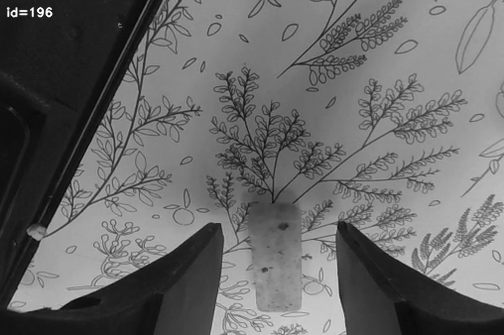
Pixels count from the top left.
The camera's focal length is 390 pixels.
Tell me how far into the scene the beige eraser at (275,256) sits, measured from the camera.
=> About 15.7 centimeters from the camera.
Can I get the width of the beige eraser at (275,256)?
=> About 2.0 centimeters across.
